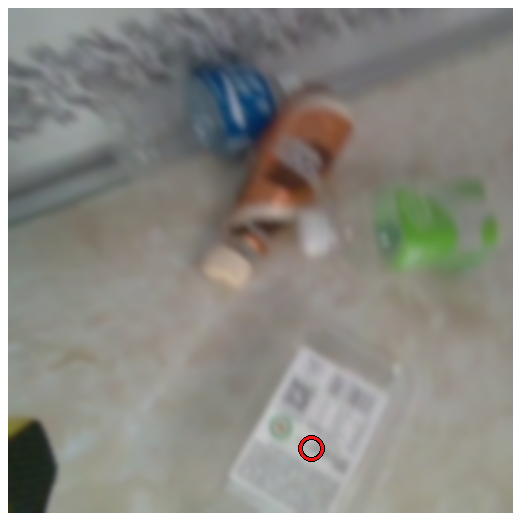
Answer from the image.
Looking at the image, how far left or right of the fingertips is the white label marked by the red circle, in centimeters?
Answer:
left by 0.4
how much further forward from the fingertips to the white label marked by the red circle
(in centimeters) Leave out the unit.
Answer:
15.4
